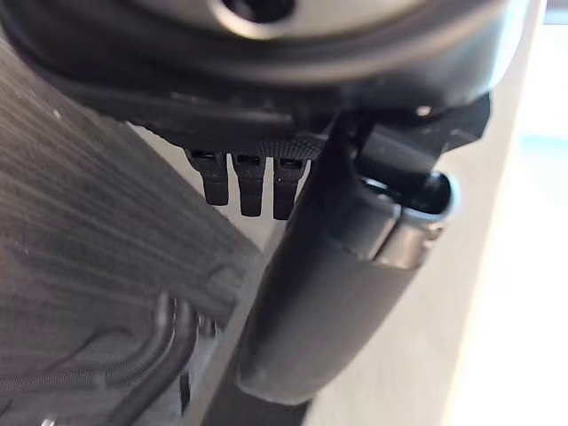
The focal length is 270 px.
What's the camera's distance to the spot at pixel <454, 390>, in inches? 4.6 inches
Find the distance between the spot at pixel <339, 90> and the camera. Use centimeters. 4.7 centimeters
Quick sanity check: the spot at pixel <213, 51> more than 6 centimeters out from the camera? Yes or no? No
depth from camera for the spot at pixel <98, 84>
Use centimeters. 5.0 centimeters
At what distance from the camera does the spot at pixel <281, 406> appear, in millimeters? 143 millimeters
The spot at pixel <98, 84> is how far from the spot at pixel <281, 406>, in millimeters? 156 millimeters
